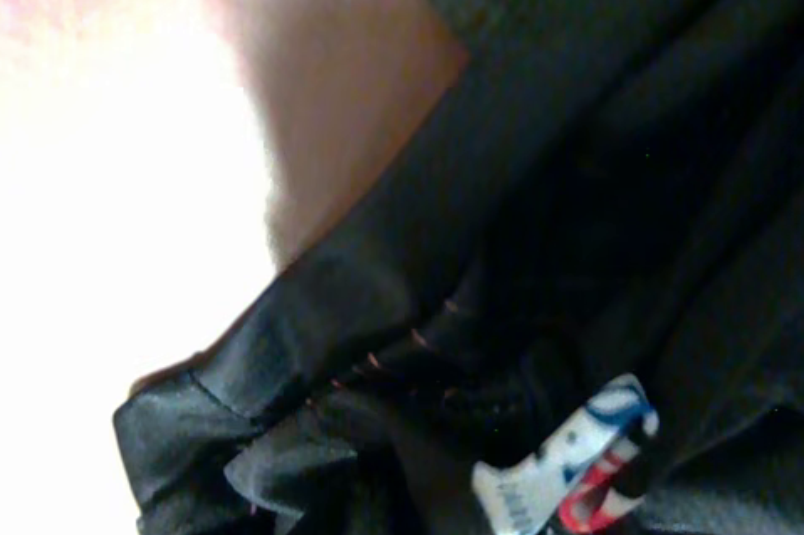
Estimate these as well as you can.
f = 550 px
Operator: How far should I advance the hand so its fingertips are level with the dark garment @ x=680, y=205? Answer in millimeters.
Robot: 8 millimeters
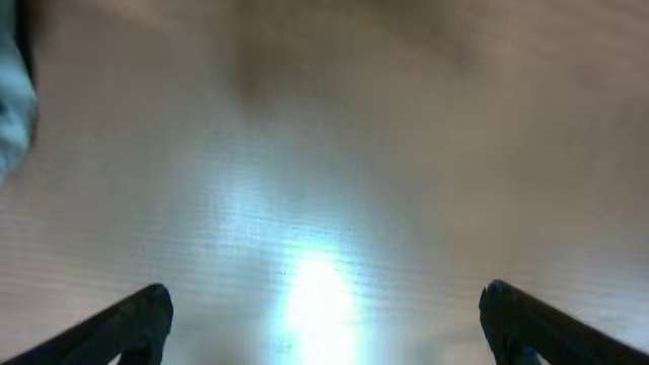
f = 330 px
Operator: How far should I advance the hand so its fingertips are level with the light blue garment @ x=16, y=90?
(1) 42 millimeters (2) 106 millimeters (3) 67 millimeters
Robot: 2
